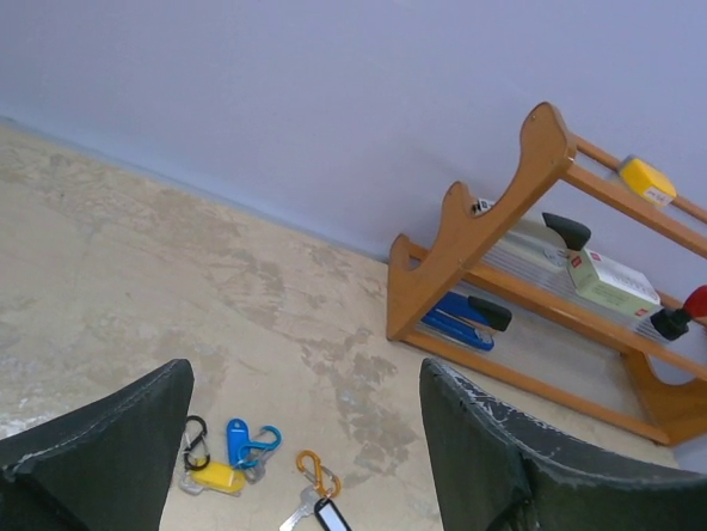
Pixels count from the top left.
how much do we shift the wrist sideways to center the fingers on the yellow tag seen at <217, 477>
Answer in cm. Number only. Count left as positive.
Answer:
8.9
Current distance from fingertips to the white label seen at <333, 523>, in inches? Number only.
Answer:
13.0
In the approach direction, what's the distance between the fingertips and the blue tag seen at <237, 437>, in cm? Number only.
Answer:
10.9
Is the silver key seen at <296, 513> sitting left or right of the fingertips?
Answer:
left
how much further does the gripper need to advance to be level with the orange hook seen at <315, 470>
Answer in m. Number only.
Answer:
0.091
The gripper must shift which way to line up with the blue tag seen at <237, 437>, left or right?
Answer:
left
